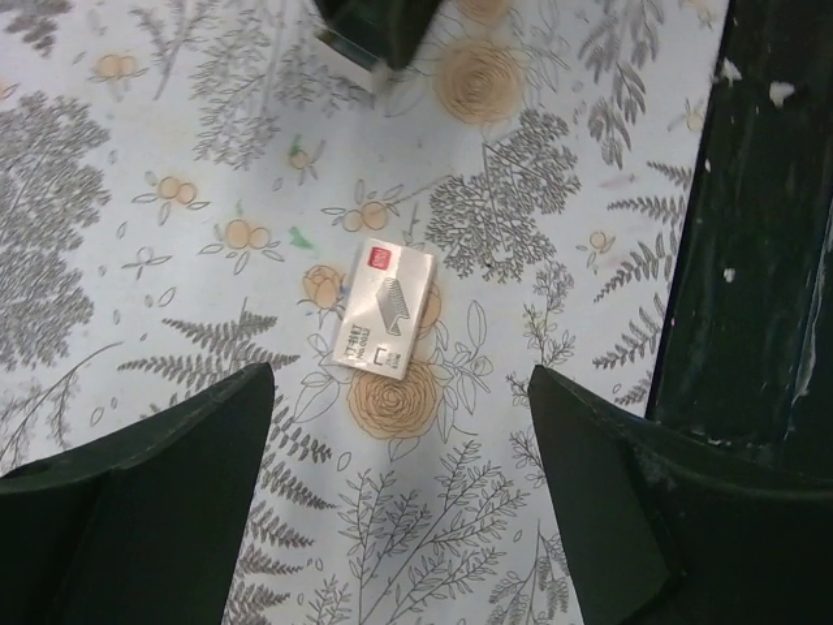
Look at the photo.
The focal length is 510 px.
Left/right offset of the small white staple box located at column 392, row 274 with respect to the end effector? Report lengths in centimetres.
0.5 cm to the left, approximately.
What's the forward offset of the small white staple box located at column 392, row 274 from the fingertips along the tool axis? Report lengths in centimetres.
Close to 6.7 cm.
